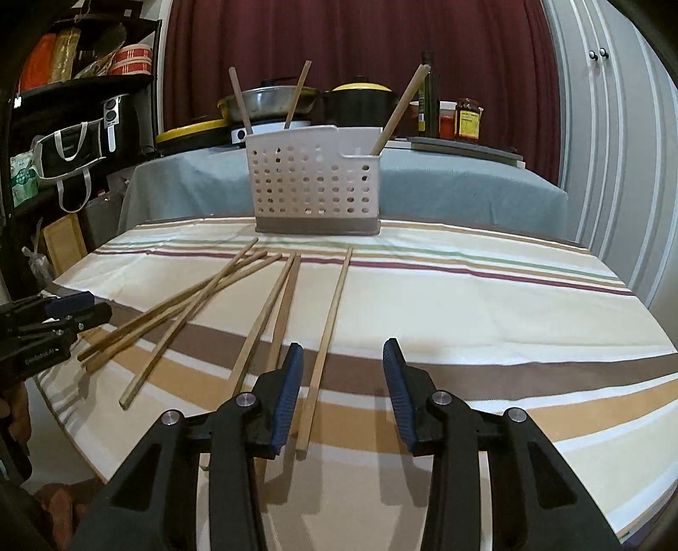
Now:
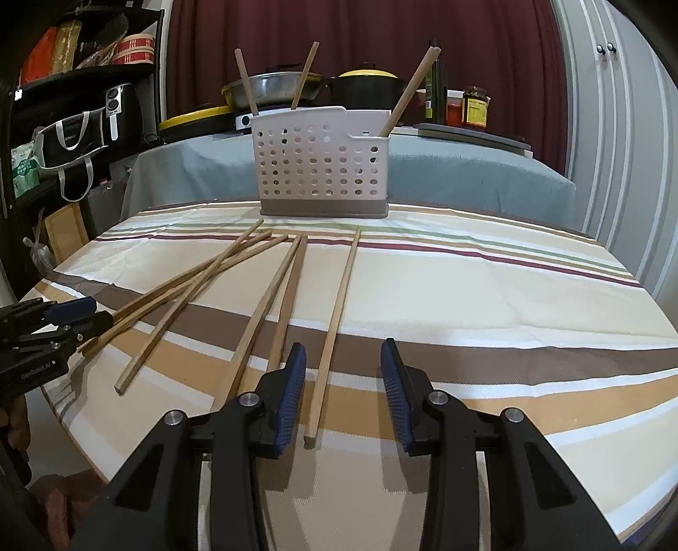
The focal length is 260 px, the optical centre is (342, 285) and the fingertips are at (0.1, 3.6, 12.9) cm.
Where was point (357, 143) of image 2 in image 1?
[348, 162]
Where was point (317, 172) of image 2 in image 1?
[310, 191]
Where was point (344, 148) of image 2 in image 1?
[336, 167]
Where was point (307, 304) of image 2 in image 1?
[300, 325]
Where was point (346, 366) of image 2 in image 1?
[337, 385]
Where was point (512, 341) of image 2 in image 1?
[495, 358]
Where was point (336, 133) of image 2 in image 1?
[328, 152]
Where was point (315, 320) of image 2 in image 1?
[306, 340]
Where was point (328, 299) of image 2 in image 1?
[319, 320]
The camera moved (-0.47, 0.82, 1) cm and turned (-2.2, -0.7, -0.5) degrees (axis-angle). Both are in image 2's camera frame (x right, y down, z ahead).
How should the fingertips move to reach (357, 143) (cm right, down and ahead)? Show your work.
Same point in image 1: (348, 162)
Lens distortion: too large to triangulate
Estimated depth ≈ 28.3 cm
Right of the camera ≈ 1.7 cm
Down from the camera ≈ -17.4 cm
Offset = (right, down, depth) - fingertips = (1.7, -17.4, 28.3) - (0.1, 3.6, 12.9) = (1.6, -21.0, 15.4) cm
Is that point where the fingertips would close? no
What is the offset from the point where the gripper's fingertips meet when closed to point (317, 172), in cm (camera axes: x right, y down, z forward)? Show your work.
Same point in image 1: (310, 191)
Lens distortion: small
Corrected for the turn = (310, 191) rotated by (2.2, 0.7, 0.5) degrees = (314, 179)
Shift in y = 179 - 172 = 7 px, too small to triangulate
Estimated depth ≈ 31.3 cm
Right of the camera ≈ -3.3 cm
Down from the camera ≈ -14.6 cm
Offset = (right, down, depth) - fingertips = (-3.3, -14.6, 31.3) - (0.1, 3.6, 12.9) = (-3.4, -18.2, 18.4) cm
Is that point where the fingertips would close? no
